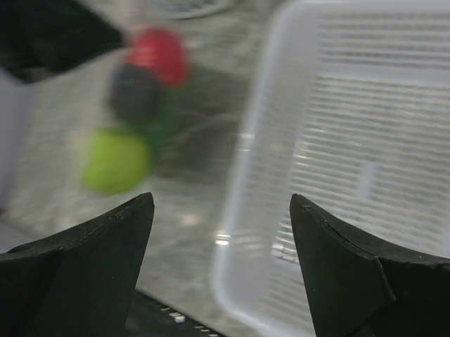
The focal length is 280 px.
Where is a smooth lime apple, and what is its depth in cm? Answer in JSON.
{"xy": [119, 154], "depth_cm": 29.3}
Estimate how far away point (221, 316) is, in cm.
39.7
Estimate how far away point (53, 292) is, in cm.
6.7
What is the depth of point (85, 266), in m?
0.082
